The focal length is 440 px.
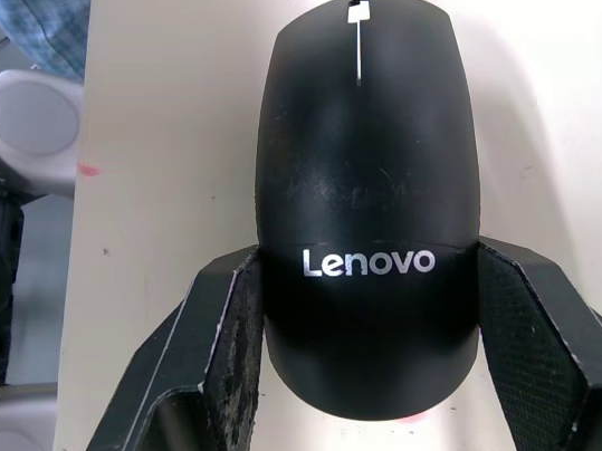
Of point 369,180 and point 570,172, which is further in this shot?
point 570,172

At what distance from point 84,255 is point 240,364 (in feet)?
0.39

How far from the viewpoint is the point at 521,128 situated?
152 mm

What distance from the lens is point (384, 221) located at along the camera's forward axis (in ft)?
0.27

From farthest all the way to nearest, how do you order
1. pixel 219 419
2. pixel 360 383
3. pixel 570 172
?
pixel 570 172
pixel 360 383
pixel 219 419

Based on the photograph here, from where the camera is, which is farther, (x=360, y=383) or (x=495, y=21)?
(x=495, y=21)

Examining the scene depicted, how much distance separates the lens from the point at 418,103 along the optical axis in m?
0.09

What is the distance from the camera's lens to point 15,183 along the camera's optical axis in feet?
1.09

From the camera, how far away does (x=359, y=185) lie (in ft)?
0.28

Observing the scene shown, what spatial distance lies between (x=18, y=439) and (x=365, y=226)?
1.124 ft

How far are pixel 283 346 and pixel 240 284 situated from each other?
0.075ft

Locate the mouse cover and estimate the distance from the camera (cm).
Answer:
[366, 185], 8.5 cm

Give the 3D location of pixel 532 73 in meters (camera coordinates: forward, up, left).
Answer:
(0.156, 0.056, -0.085)

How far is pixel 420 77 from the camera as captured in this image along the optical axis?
0.09 metres

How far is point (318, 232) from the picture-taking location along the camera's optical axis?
86 millimetres

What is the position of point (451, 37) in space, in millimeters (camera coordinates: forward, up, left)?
(109, 47, -38)

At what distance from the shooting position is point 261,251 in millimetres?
96

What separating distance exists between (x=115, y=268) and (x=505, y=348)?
13.6cm
